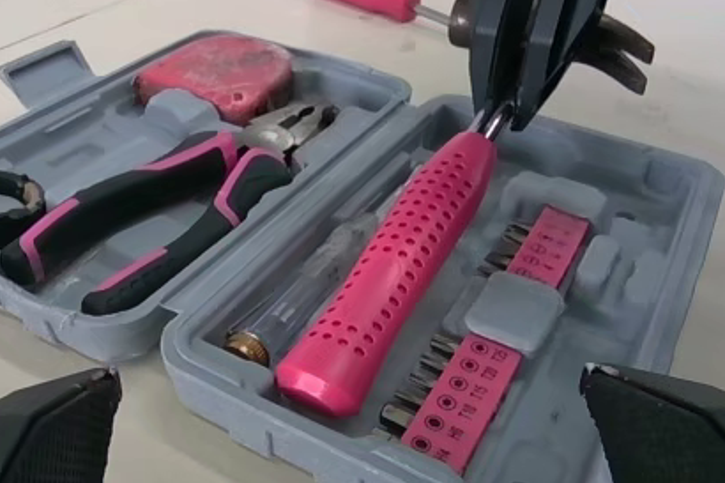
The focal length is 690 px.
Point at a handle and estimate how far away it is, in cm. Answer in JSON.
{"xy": [328, 374], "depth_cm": 17.3}
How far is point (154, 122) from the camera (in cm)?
29.6
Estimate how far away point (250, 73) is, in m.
0.31
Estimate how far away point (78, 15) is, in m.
0.42
